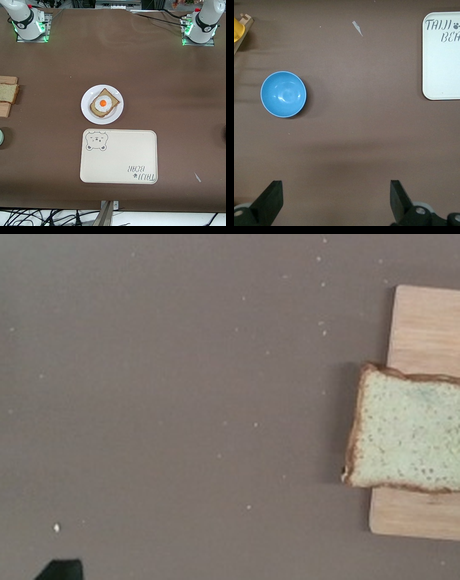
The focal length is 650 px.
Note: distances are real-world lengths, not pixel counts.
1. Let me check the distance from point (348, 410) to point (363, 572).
6.6 inches
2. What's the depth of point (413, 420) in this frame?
22.7 inches
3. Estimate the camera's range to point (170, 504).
26.0 inches
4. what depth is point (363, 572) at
25.8 inches
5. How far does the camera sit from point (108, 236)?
23.7 inches
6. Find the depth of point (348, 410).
24.3 inches
